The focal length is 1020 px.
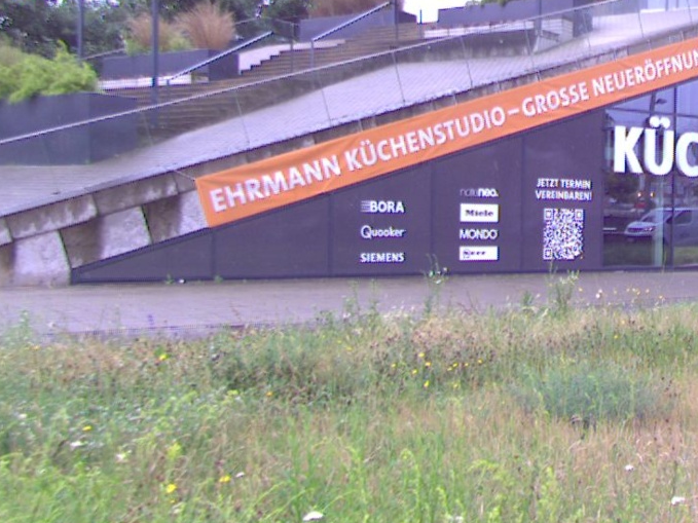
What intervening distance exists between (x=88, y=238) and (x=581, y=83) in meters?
9.66

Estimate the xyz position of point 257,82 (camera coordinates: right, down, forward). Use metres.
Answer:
(-1.81, -3.58, 22.25)

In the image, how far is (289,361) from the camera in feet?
23.1

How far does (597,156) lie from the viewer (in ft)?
67.2

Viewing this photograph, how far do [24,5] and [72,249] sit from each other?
30.9 m

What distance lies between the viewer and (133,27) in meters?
27.7

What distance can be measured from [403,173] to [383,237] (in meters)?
1.18

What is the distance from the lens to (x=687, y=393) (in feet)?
22.3

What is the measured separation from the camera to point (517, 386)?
656cm

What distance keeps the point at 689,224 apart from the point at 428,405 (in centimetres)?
3673

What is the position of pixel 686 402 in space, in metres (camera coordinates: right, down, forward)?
(2.21, 0.91, 6.49)

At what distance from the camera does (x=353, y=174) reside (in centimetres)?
1834

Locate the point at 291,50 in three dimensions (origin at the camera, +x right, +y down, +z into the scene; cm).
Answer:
(-139, -523, 2729)

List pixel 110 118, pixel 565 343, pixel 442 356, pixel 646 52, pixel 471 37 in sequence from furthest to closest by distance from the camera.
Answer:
pixel 471 37
pixel 646 52
pixel 110 118
pixel 565 343
pixel 442 356

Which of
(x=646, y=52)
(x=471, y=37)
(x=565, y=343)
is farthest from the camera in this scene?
(x=471, y=37)

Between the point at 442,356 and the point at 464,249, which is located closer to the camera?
the point at 442,356

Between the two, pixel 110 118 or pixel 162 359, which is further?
pixel 110 118

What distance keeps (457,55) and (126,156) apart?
8229 millimetres

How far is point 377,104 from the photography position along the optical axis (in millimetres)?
19418

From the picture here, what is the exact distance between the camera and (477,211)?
19.4 meters

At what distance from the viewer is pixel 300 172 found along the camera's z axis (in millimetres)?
17933

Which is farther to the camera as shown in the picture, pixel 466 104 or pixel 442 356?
pixel 466 104

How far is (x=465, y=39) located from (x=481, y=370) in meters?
16.9
